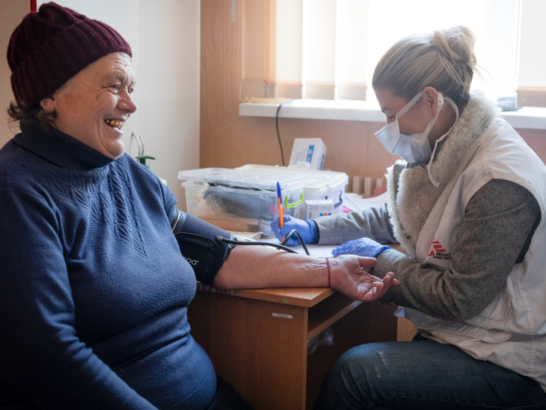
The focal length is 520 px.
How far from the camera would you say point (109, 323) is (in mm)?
970

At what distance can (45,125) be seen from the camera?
1009 millimetres

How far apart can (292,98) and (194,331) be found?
4.38 ft

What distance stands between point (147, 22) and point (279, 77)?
25.0 inches

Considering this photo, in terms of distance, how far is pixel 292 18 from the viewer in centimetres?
238

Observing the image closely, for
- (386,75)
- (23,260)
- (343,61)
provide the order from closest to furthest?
(23,260) → (386,75) → (343,61)

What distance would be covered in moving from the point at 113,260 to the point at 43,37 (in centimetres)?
45

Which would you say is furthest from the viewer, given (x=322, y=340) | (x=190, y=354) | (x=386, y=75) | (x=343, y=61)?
(x=343, y=61)

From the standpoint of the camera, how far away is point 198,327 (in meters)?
1.43

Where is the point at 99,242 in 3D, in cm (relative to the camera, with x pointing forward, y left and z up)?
(101, 33, -7)

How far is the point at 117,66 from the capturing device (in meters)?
1.08

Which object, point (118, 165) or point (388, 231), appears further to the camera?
point (388, 231)

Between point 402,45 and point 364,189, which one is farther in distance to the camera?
point 364,189

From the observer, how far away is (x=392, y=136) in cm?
143

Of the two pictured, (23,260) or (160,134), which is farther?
(160,134)

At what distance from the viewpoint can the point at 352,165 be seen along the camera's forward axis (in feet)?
8.09

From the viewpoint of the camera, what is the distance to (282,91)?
2.44 m

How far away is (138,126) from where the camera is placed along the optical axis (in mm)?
2199

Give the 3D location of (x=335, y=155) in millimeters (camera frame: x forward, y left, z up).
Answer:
(2487, -300, 238)

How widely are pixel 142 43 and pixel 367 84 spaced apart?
99 centimetres

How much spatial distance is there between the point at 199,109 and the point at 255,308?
164 cm

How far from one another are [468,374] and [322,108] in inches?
57.6

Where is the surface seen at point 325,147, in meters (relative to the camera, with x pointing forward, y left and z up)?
(2.44, -0.24, 0.27)
